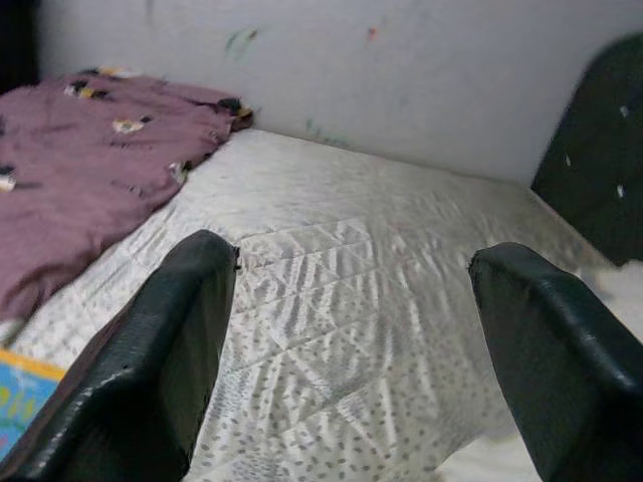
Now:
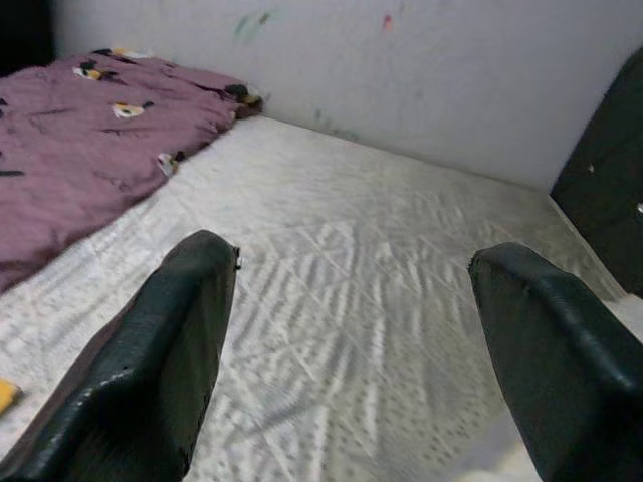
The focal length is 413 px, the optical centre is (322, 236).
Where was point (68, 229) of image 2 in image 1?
[102, 234]
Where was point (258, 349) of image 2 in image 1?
[310, 333]
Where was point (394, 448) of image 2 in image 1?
[453, 410]
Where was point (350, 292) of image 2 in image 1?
[378, 279]
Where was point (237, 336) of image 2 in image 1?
[285, 322]
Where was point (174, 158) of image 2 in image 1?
[183, 167]
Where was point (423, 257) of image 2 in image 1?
[434, 246]
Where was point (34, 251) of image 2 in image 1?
[75, 255]
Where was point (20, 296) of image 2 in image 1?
[69, 298]
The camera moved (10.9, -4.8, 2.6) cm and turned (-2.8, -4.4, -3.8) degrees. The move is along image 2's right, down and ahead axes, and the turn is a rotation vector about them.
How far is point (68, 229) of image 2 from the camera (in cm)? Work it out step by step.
Same point in image 1: (102, 234)
Lens distortion: small
With the camera's turn undone = (102, 234) rotated by (2.8, 4.4, 3.8) degrees = (142, 201)
Disparity in x = 142 - 68 = 74 px
Pixels from centre = 142 - 322 = -180 px
Depth = (focal length × move right - pixels from centre × move ahead) / disparity = (413 × 10.9 - (-180) × 2.6) / 74 = (4501.7 - (-468)) / 74 = 4969.7 / 74 = 67.2 cm
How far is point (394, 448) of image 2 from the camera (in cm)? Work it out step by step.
Same point in image 1: (453, 410)
Lens distortion: small
With the camera's turn undone = (453, 410) rotated by (2.8, 4.4, 3.8) degrees = (474, 400)
Disparity in x = 474 - 394 = 80 px
Pixels from centre = 474 - 322 = 152 px
Depth = (focal length × move right - pixels from centre × move ahead) / disparity = (413 × 10.9 - 152 × 2.6) / 80 = (4501.7 - 395.2) / 80 = 4106.5 / 80 = 51.3 cm
